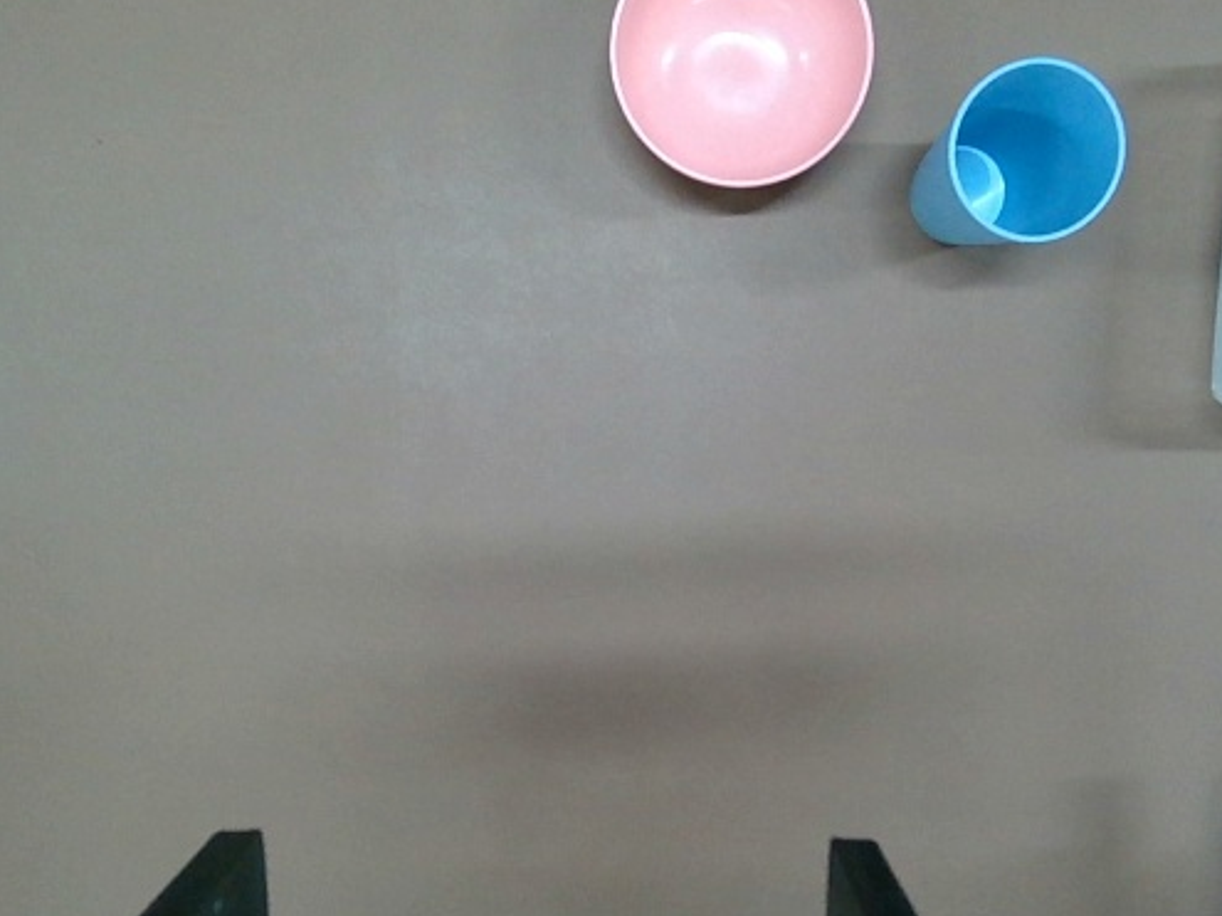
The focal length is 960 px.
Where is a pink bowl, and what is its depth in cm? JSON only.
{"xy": [741, 23], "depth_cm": 52.2}
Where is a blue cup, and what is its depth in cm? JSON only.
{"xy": [1025, 161], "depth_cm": 52.0}
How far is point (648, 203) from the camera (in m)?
0.550
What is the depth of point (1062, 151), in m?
0.485
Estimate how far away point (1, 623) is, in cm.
57.9
